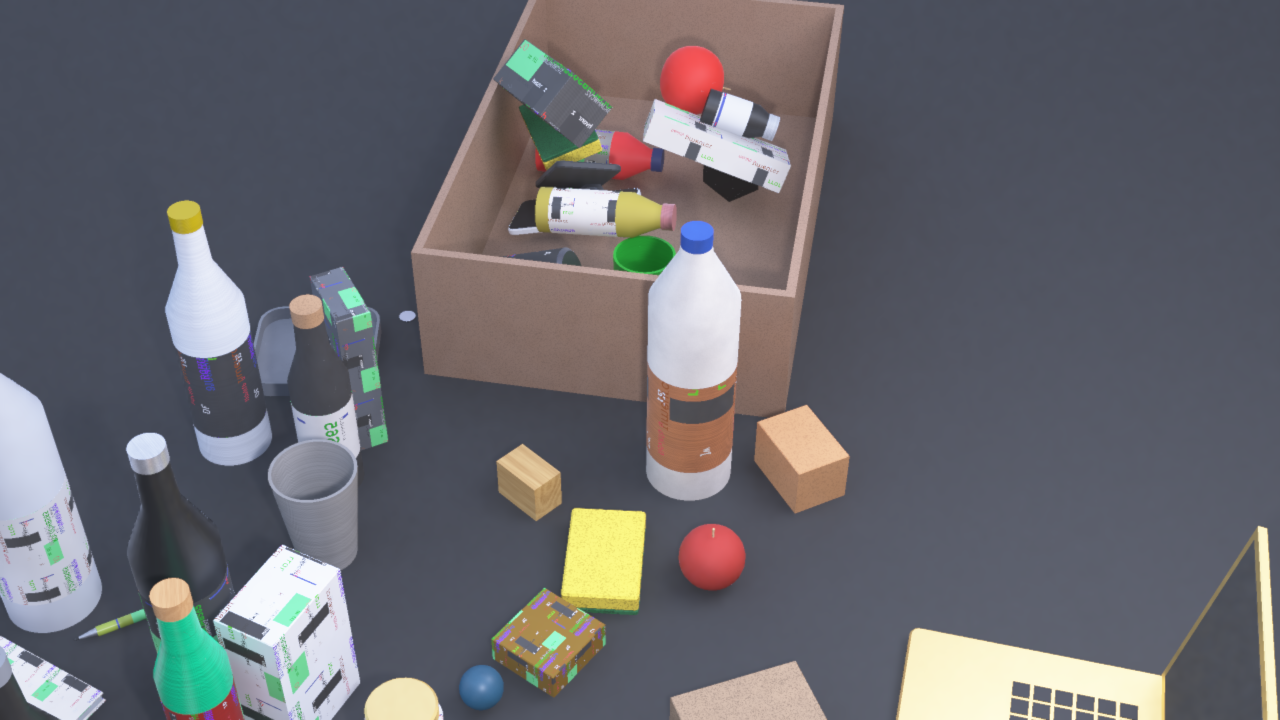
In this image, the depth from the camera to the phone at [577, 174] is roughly 1.9 meters.
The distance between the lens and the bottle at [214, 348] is 1.6 meters.
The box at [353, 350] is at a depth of 1.6 meters.
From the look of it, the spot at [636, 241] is 1.8 meters from the camera.
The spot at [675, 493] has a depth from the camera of 1.6 meters.
